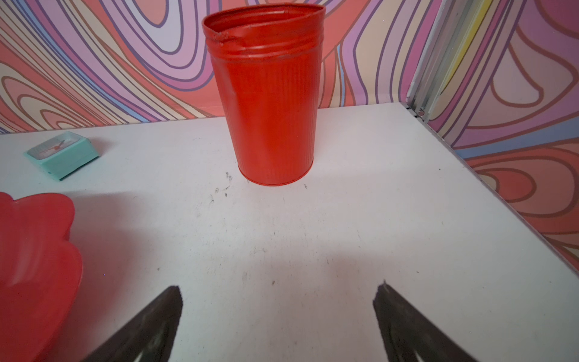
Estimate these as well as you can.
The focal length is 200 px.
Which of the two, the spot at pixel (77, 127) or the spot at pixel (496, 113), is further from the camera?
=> That's the spot at pixel (77, 127).
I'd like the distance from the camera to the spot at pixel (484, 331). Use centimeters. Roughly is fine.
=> Maybe 14 cm.
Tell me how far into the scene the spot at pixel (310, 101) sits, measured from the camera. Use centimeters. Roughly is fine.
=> I'd say 20 cm.
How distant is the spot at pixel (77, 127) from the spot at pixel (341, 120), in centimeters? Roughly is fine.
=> About 53 cm.
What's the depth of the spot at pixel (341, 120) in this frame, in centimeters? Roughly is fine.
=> It's 34 cm away.
